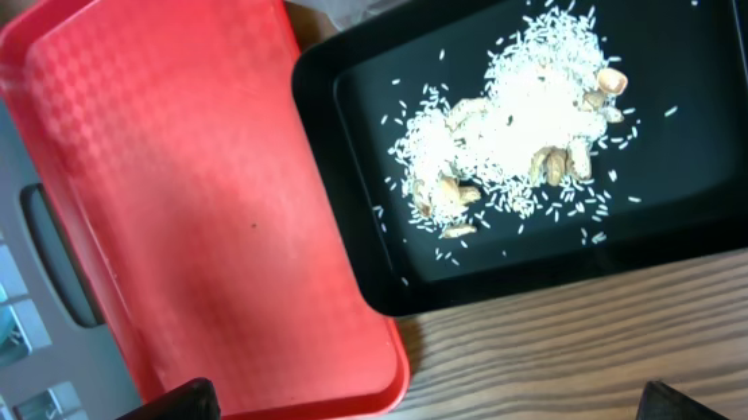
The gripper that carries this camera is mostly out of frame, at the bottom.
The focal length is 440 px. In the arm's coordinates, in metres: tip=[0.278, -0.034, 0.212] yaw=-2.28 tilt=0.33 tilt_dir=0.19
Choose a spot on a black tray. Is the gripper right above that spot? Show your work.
Black tray: at (720, 167)
Where the gripper would land: (511, 222)
Gap right in the image ~ 0.122 m
Gap up in the image ~ 0.041 m
Image right, in the arm's axes = (cos(yaw), sin(yaw)) = (cos(-2.28), sin(-2.28)) = (-0.651, -0.759)
Image up, in the arm's axes = (-sin(yaw), cos(yaw)) = (0.759, -0.651)
Move = gap right * image right + gap up * image up = 0.122 * (-0.651, -0.759) + 0.041 * (0.759, -0.651) = (-0.048, -0.119) m
New position = tip + move = (0.278, -0.034) + (-0.048, -0.119) = (0.230, -0.153) m
Distance to move = sqrt((-0.048)**2 + (-0.119)**2) = 0.128 m
Lined up (within 0.02 m)? 0.128 >= 0.02, so no
